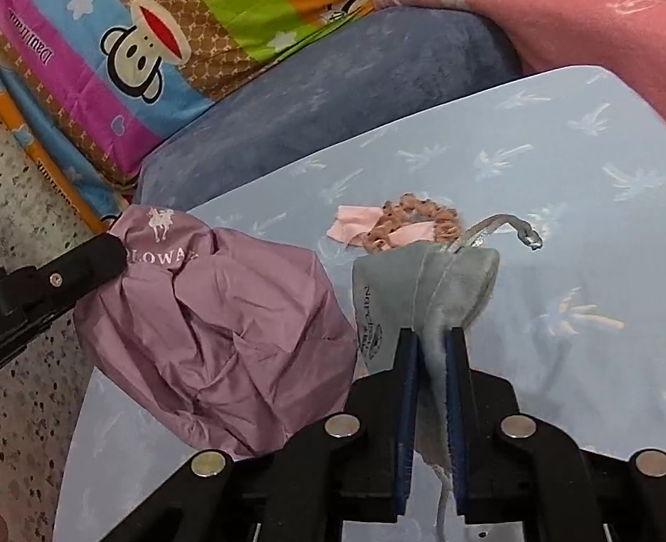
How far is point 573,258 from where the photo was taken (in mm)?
250

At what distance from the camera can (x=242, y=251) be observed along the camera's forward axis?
19.5 centimetres

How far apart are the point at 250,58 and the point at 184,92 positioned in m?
0.167

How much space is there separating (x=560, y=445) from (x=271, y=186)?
1.610 feet

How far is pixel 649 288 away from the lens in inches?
8.16

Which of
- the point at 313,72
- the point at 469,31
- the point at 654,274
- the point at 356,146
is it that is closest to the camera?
the point at 654,274

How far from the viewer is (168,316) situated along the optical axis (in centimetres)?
16.8

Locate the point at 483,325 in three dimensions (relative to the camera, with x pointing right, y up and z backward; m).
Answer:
(0.092, -0.035, -0.259)

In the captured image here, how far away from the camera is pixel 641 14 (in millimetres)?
317

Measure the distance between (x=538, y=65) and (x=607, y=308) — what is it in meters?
0.499

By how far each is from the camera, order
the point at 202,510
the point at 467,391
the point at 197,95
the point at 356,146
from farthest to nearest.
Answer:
the point at 197,95, the point at 356,146, the point at 467,391, the point at 202,510

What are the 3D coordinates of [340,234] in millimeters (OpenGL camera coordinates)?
(6, 32, -387)

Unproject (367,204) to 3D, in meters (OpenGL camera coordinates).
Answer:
(0.031, 0.060, -0.395)

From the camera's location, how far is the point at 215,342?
170mm

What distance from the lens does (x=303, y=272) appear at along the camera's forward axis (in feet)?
0.631

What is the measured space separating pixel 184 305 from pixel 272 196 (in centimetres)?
34.8

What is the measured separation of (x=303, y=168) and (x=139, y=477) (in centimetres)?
38.1

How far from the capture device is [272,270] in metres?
0.191

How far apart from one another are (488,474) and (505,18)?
2.213ft

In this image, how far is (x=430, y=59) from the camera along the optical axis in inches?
25.12

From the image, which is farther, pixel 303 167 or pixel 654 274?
pixel 303 167

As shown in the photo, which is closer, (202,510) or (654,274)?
(202,510)

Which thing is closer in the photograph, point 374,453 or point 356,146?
point 374,453
